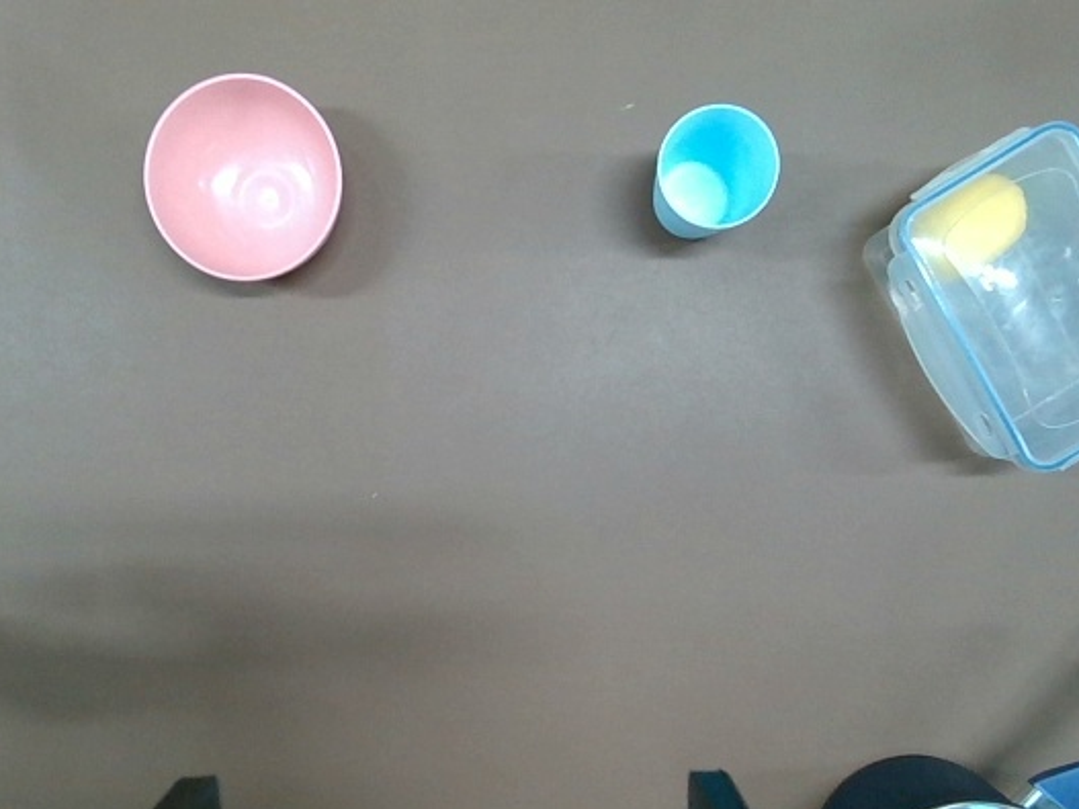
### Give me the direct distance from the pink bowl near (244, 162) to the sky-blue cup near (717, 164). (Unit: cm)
34.3 centimeters.

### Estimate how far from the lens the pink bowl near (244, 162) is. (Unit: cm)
57.5 centimeters.

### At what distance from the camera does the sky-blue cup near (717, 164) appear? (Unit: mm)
566 millimeters.

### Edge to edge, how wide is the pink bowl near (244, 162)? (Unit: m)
0.135 meters.

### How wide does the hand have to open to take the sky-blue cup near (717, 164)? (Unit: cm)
8.6 centimeters.

